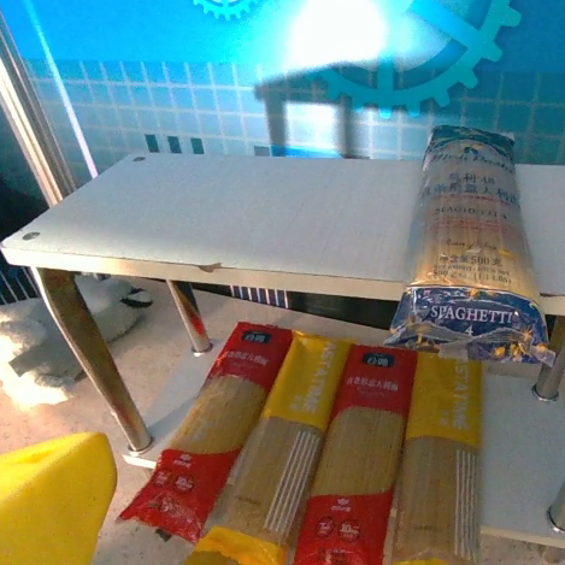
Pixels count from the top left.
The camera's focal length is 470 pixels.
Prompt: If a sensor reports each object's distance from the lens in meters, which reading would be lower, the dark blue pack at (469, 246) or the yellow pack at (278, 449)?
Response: The dark blue pack

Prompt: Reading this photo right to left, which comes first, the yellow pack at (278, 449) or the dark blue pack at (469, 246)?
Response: The dark blue pack

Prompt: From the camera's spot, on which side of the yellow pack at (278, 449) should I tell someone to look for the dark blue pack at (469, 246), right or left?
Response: Right

